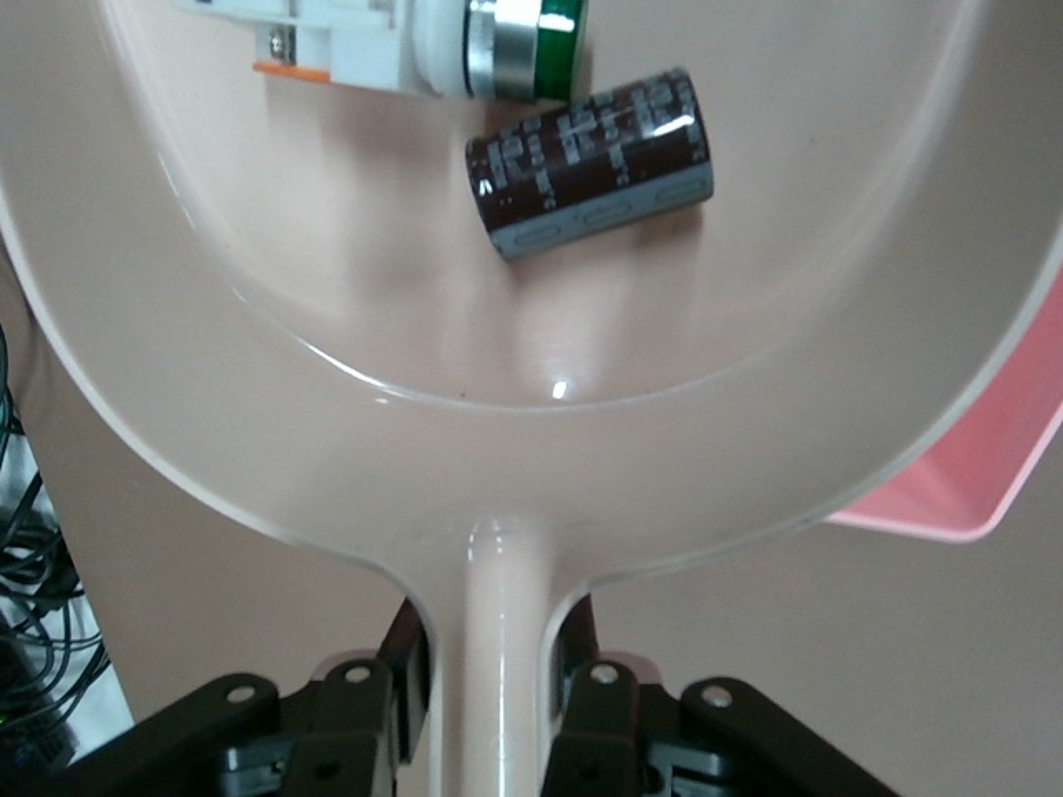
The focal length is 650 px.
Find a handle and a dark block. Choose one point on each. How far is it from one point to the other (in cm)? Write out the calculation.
Handle: at (499, 648), depth ≈ 13.0 cm
Dark block: at (590, 161), depth ≈ 16.0 cm
Difference across the image ≈ 11.2 cm
Depth difference = 16.0 - 13.0 = 3.0 cm
Distance = sqrt(difference across the image^2 + depth difference^2) = sqrt(11.2^2 + 3.0^2) = 11.6 cm
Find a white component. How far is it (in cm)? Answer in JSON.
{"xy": [372, 42], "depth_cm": 14.7}
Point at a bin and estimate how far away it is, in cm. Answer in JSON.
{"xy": [980, 475], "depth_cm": 28.2}
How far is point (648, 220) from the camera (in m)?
0.18
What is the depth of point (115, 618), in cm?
51.3
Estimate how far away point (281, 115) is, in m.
0.17
